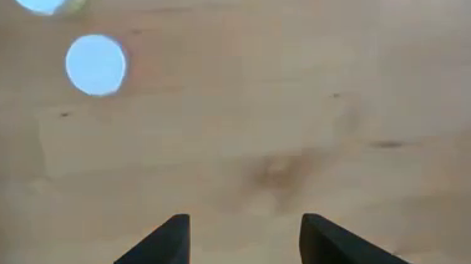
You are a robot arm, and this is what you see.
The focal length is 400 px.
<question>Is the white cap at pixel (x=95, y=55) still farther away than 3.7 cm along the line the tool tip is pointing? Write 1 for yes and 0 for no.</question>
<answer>1</answer>
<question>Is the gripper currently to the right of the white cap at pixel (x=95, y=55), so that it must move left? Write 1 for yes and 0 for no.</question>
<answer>1</answer>
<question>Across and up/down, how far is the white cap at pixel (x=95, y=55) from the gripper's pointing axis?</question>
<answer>left 6.0 cm; up 4.0 cm</answer>
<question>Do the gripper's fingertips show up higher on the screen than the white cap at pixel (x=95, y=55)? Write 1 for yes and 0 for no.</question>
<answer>0</answer>
